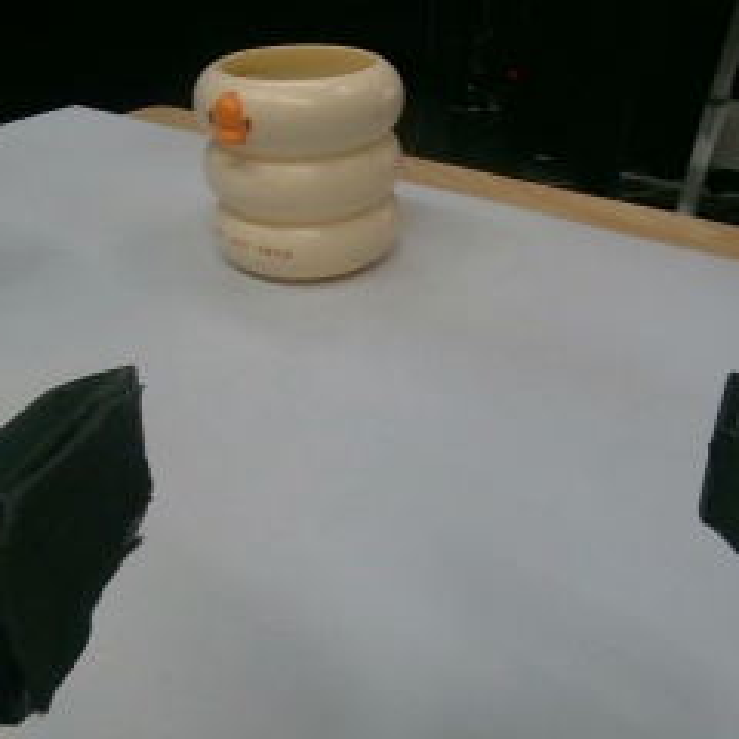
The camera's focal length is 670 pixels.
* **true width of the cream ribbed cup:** 9.6 centimeters.
